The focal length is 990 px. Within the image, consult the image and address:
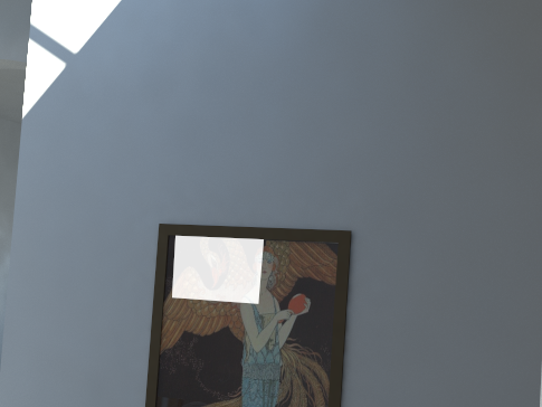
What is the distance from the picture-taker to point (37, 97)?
12.9ft

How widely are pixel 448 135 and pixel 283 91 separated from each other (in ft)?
2.01

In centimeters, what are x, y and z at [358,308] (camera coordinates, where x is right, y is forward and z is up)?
(29, 333, -35)

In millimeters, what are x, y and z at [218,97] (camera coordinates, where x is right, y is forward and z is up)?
(-193, 3617, 385)

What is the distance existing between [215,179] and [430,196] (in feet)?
2.58

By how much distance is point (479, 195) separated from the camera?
3.22 m

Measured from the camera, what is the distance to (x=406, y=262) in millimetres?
3285

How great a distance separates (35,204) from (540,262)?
192 cm

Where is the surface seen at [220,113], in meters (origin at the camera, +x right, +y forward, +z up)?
(-0.18, 3.61, 0.33)

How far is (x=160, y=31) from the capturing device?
3.74 metres

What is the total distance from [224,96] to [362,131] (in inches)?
21.5

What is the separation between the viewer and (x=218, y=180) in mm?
3578

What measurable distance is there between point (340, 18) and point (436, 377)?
1.26 m

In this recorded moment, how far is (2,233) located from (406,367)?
7.24 m

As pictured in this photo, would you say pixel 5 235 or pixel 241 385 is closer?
pixel 241 385

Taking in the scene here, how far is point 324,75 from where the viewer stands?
3471mm

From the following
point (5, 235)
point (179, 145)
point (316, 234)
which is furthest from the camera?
point (5, 235)

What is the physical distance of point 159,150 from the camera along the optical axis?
369cm

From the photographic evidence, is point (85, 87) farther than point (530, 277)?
Yes

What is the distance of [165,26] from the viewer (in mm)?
3736

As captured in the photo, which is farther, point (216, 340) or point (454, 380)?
point (216, 340)

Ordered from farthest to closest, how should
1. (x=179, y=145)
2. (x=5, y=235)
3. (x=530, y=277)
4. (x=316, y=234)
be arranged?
(x=5, y=235) → (x=179, y=145) → (x=316, y=234) → (x=530, y=277)

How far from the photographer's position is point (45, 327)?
3787 mm
